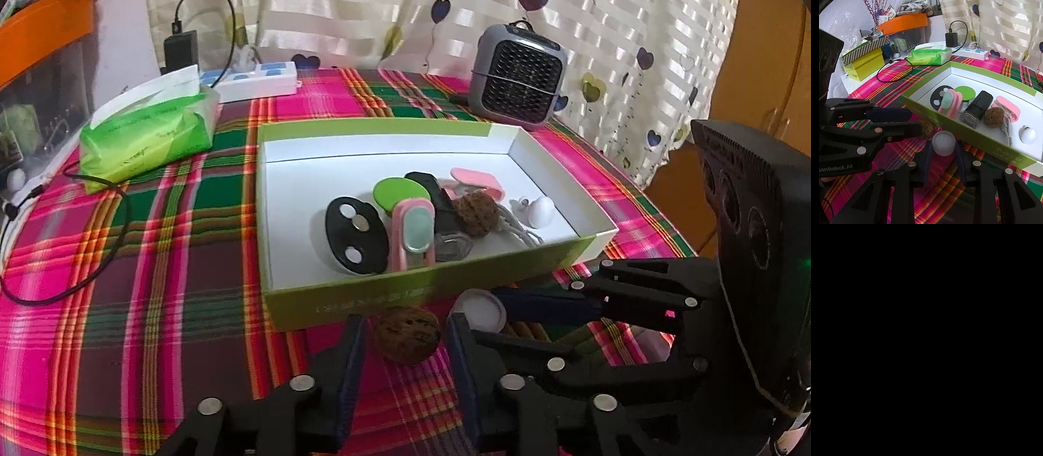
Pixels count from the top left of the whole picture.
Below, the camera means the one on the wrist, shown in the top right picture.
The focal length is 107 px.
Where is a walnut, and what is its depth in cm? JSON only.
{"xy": [927, 130], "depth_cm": 12.9}
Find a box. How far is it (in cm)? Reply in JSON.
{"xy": [960, 134], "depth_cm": 12.7}
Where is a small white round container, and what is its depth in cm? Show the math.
Location: (943, 142)
Opposite edges: (941, 156), (945, 130)
Size in pixels = √((945 − 941)² + (156 − 130)²) = 26 px
Physical size ≈ 3.0 cm
Depth = focal length × physical size / size in pixels = 107 × 3.0 / 26 = 12.3 cm
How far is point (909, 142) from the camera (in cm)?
14.1
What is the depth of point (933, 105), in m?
0.165
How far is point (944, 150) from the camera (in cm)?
11.4
